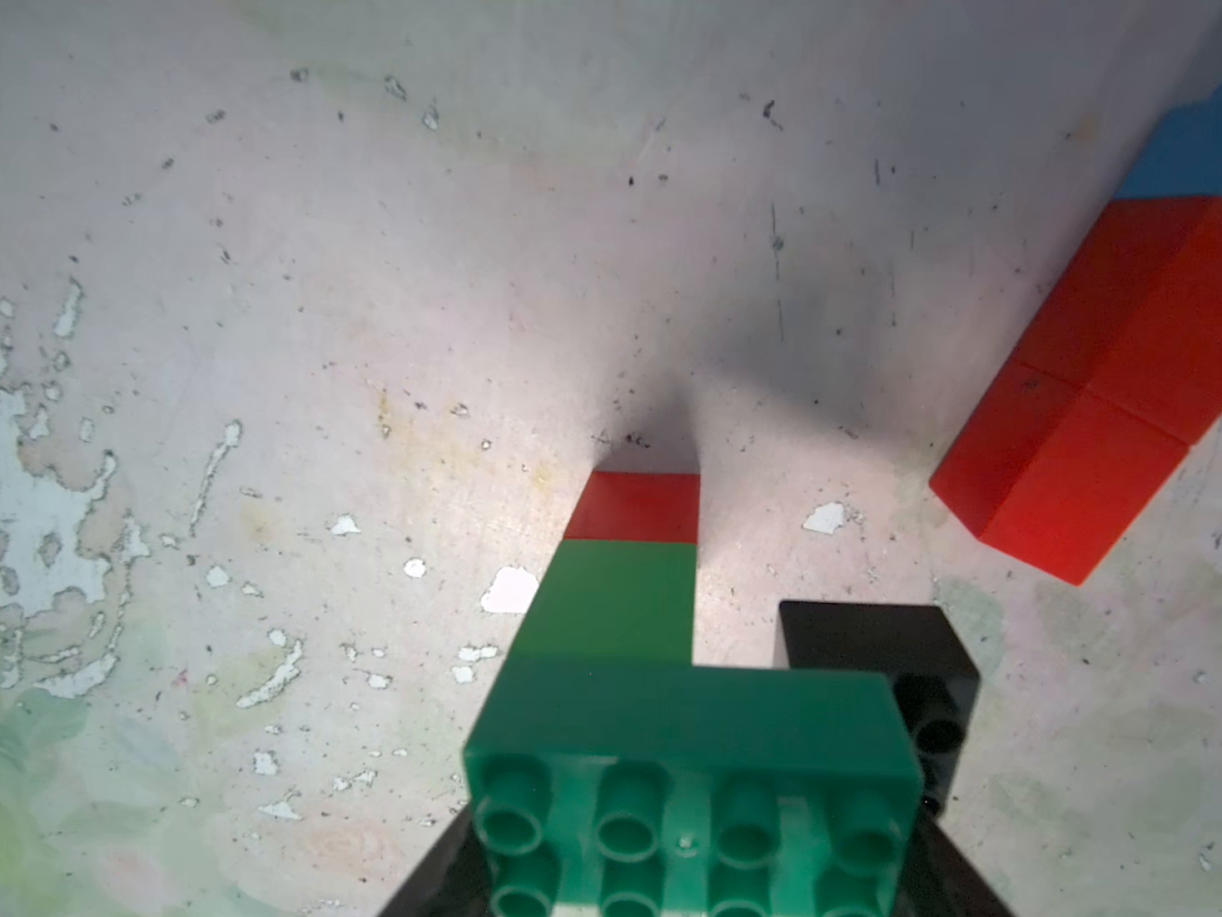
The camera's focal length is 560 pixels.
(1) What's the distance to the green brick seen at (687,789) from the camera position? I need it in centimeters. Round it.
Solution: 7 cm
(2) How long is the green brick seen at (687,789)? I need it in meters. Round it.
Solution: 0.06 m
